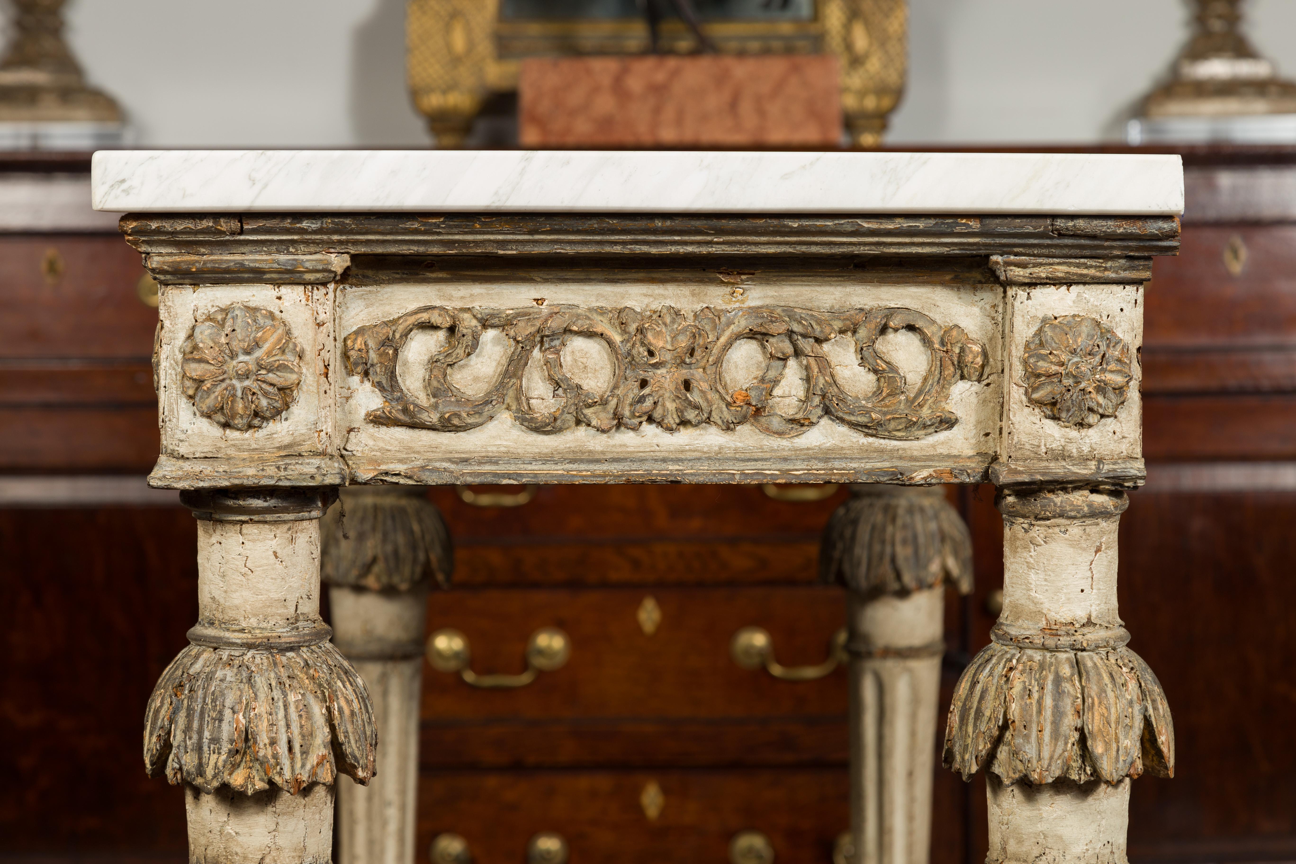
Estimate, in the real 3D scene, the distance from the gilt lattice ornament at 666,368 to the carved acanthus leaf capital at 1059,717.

9.2 inches.

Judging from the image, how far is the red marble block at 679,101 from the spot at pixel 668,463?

21.6 inches.

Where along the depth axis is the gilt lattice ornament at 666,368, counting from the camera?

35.4 inches.

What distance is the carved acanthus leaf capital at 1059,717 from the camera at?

35.2 inches.

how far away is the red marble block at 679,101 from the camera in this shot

54.8 inches.

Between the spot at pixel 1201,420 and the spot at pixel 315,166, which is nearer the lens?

The spot at pixel 315,166.

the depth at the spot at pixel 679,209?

34.2 inches.

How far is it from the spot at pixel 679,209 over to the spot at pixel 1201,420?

26.0 inches.

